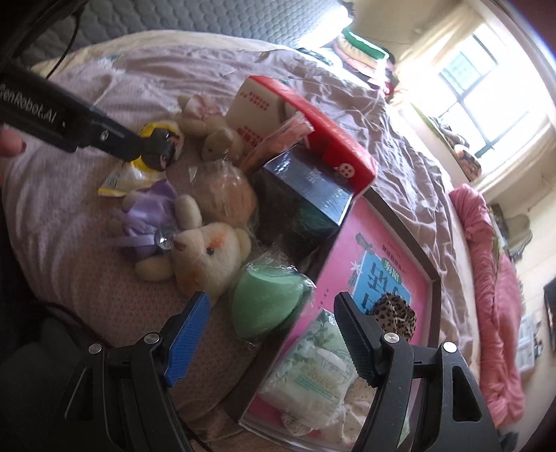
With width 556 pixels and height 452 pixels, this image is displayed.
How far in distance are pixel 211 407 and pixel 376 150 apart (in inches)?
22.15

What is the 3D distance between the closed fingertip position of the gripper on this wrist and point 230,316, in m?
0.04

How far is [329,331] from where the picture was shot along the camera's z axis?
13.2 centimetres

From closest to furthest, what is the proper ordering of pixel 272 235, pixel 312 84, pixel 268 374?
pixel 268 374, pixel 272 235, pixel 312 84

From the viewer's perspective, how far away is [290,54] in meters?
0.48

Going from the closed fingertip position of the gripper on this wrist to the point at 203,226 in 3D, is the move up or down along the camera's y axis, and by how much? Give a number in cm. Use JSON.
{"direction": "up", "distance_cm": 4.4}

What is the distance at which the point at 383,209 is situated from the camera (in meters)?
0.28

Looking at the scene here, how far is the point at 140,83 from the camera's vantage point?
0.652ft

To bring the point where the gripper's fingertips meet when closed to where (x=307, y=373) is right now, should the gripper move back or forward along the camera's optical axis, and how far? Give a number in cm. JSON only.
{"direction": "back", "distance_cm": 1.9}

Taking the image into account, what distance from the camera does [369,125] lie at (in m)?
0.49

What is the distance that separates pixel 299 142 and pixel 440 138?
2973 millimetres

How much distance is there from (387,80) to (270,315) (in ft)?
8.33

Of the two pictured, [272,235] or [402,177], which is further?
[402,177]

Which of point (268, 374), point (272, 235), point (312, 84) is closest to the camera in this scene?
point (268, 374)

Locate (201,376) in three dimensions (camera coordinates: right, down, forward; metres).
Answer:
(-0.050, 0.094, 0.119)

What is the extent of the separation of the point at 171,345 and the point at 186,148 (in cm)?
19.0

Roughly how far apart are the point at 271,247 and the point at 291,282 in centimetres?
3.4

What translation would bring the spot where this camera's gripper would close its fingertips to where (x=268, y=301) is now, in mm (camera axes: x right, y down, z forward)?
(-5, 1, -6)

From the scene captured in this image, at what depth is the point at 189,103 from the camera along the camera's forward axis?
166mm

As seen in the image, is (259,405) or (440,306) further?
(440,306)

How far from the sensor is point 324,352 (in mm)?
121

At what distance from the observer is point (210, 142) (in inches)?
7.20

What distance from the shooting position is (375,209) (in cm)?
28.4

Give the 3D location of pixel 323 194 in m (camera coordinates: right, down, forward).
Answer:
(0.039, -0.034, 0.165)

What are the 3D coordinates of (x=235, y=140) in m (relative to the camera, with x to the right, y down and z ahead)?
(-0.036, -0.092, 0.184)

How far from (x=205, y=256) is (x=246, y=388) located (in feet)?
0.29

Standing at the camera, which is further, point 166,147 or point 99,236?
point 166,147
